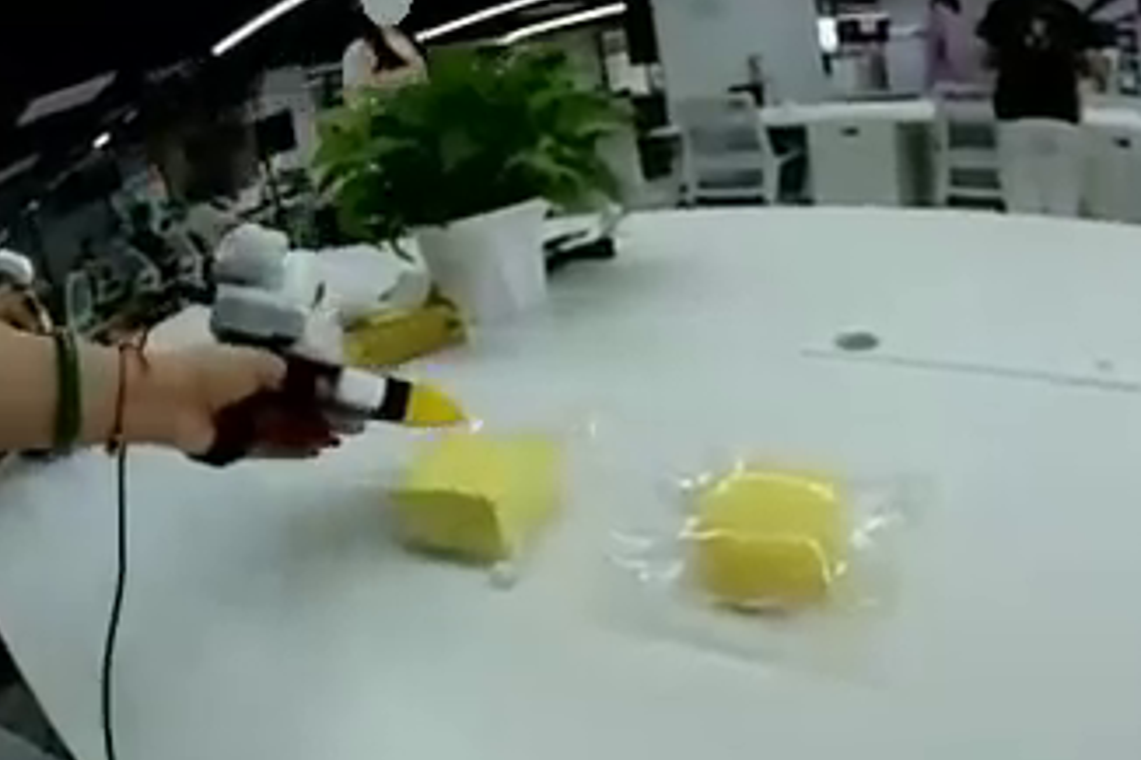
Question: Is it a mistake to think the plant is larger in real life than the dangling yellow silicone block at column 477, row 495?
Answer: No

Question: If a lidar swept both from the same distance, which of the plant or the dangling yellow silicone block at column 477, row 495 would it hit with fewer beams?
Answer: The dangling yellow silicone block

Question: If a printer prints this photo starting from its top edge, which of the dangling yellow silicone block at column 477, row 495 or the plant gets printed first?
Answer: The plant

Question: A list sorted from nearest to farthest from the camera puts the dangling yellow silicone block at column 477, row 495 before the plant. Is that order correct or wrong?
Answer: Correct

